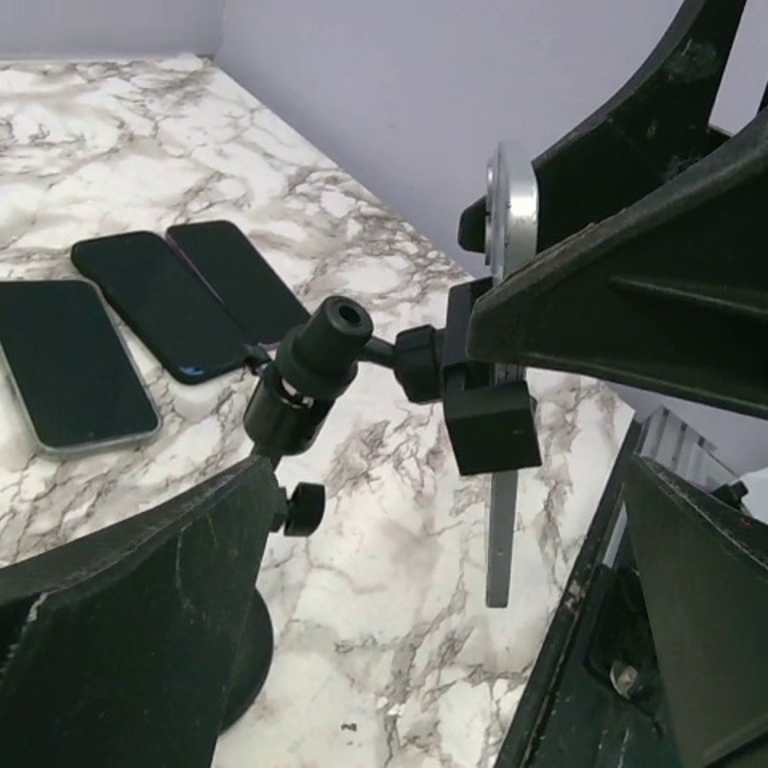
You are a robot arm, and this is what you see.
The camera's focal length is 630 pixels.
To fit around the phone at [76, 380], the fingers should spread 76 mm.
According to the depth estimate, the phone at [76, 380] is 408 mm from the camera.
